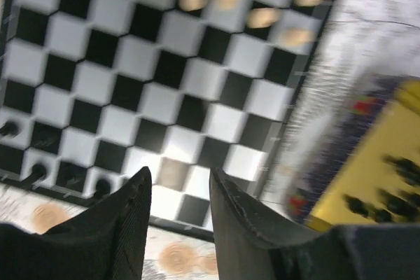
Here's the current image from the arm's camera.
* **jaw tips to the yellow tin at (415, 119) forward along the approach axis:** 0.126 m
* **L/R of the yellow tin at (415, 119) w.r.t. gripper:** right
